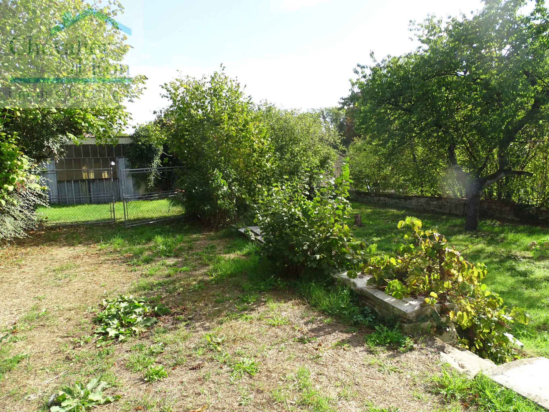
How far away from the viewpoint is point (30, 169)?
8.42 m

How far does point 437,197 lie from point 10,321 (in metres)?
12.8

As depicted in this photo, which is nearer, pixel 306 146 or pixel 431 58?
pixel 431 58

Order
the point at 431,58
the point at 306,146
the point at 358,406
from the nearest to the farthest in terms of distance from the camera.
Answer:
the point at 358,406 < the point at 431,58 < the point at 306,146

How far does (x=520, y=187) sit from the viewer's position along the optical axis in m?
10.1

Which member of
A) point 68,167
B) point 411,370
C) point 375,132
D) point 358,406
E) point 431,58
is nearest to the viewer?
point 358,406

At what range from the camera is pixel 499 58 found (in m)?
8.09

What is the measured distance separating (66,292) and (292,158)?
8788 millimetres

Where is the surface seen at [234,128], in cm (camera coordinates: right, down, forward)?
(-112, -216, 907)

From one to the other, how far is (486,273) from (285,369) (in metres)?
2.40

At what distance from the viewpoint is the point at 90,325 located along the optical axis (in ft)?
11.6

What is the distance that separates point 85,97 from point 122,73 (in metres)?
1.14

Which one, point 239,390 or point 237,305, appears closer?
point 239,390

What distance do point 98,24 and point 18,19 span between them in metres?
1.59

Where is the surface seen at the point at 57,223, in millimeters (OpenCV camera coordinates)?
(-6721, 536, 10078)

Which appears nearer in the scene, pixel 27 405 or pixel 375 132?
pixel 27 405

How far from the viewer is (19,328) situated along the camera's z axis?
3469 millimetres

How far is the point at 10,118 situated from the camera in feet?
24.7

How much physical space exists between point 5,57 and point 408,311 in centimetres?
702

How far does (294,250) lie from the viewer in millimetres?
4480

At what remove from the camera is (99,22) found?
681 centimetres

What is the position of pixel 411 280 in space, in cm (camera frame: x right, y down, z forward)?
(140, 76, 331)

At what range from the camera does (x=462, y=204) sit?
1142 cm
